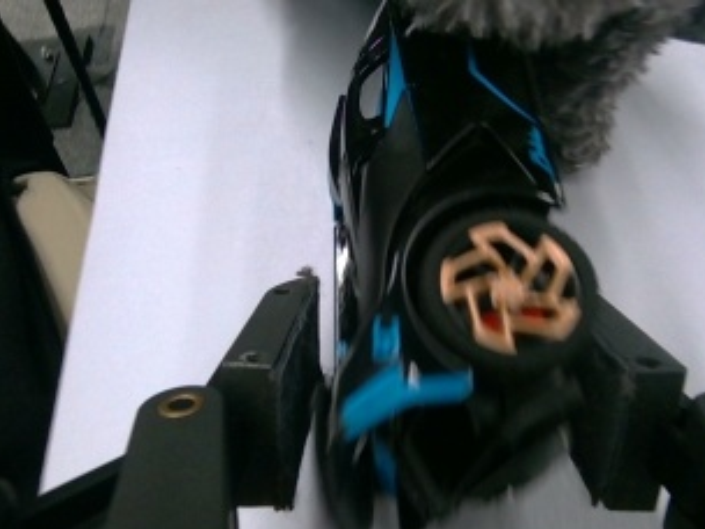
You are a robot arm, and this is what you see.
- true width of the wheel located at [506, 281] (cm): 1.9
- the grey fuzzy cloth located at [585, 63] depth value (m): 0.104
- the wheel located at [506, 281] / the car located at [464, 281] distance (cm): 0.4
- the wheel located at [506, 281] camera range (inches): 2.1
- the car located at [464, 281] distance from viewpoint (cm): 5.5
